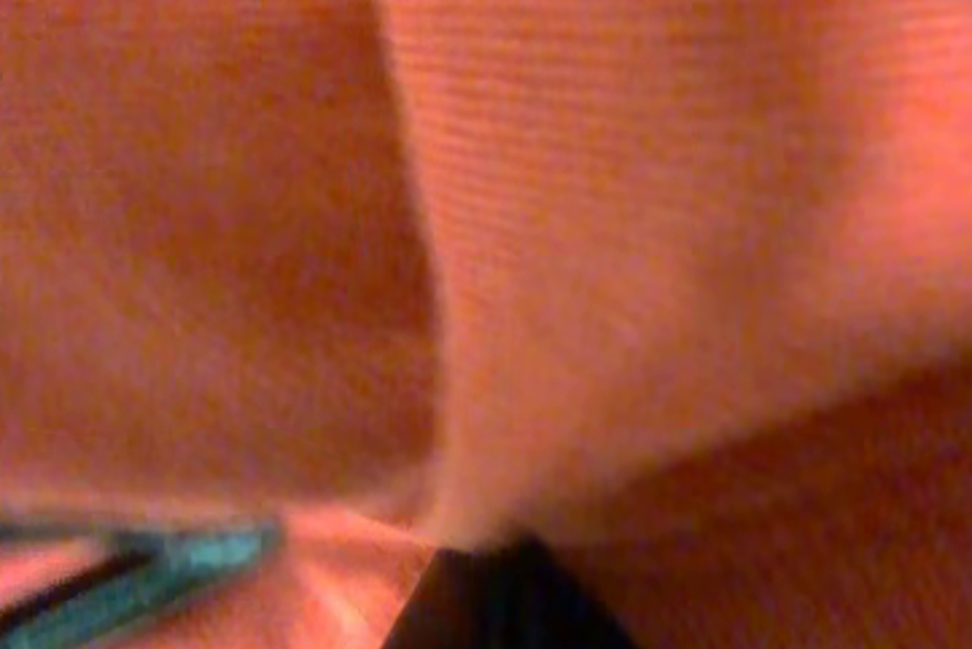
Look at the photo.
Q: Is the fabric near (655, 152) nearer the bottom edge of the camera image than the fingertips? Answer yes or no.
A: no
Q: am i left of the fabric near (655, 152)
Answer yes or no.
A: yes
